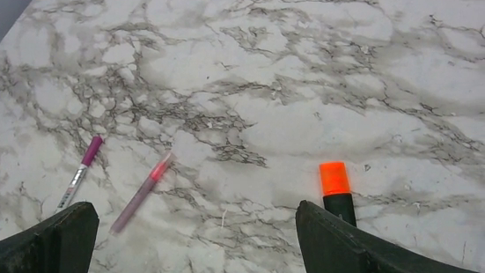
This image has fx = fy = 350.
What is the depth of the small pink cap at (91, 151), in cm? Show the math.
True size ≈ 4.2 cm
Edges: (84, 165), (99, 137)
Size in pixels = √((99 - 84)² + (165 - 137)²) = 32 px
Depth = focal length × true size / size in pixels = 350 × 4.2 / 32 = 45.9 cm
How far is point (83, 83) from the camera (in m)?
0.522
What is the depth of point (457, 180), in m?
0.329
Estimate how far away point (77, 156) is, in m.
0.472
